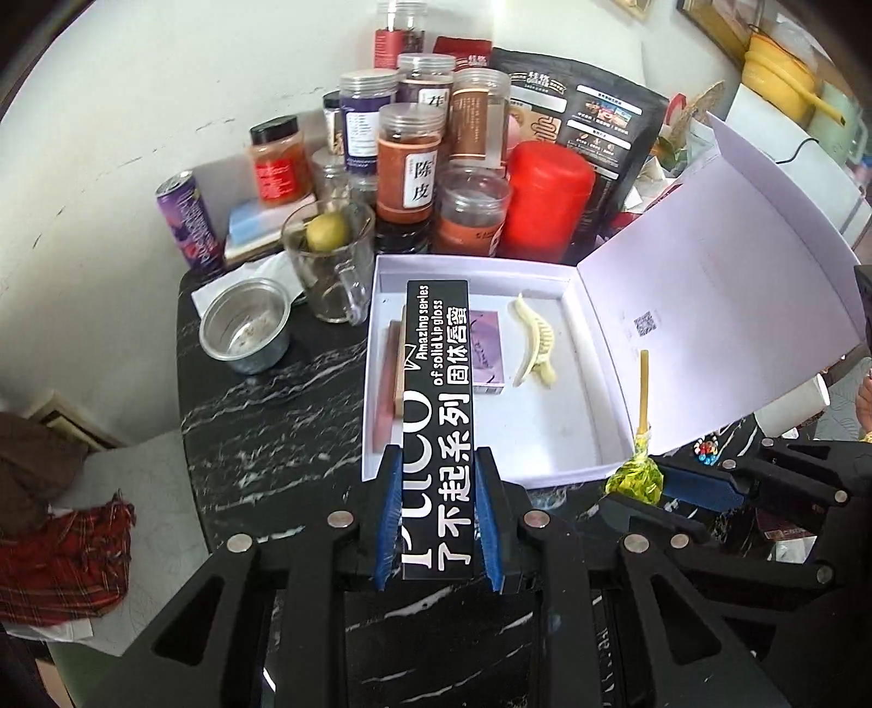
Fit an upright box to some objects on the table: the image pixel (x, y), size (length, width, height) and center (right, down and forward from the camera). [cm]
glass mug: [337, 284]; [13.7, 8.9, 10.5]; [-9.6, -7.9, 31.6] cm
silver metal bowl: [246, 328]; [10.3, 9.7, 5.5]; [-18.9, -2.4, 30.2] cm

